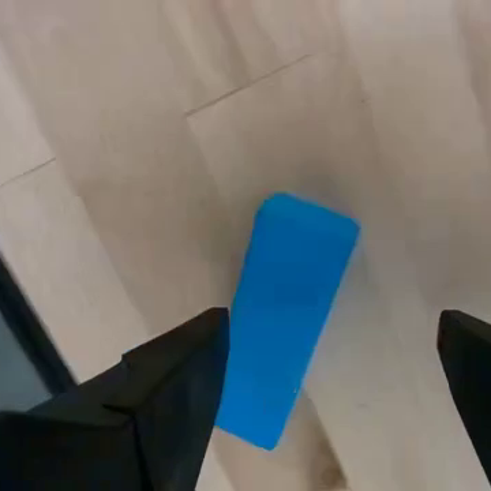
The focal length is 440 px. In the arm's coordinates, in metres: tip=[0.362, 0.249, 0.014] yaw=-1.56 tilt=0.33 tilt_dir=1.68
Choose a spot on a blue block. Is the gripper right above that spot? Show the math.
Blue block: at (285, 318)
Spot straight below the gripper: (350, 301)
Error right in the image ≈ -0.014 m
Error up in the image ≈ -0.002 m
Image right, in the arm's axes = (cos(yaw), sin(yaw)) = (cos(-1.56), sin(-1.56)) = (0.011, -1.000)
Image up, in the arm's axes = (-sin(yaw), cos(yaw)) = (1.000, 0.011)
Move = error right × image right + error up × image up = -0.014 × (0.011, -1.000) + (-0.002) × (1.000, 0.011) = (-0.002, 0.014) m
Target = tip + move = (0.362, 0.249) + (-0.002, 0.014) = (0.360, 0.263) m
Length of the move = √((-0.002)² + 0.014²) = 0.014 m
Lined up (within 0.02 m)? 0.014 < 0.02, so yes
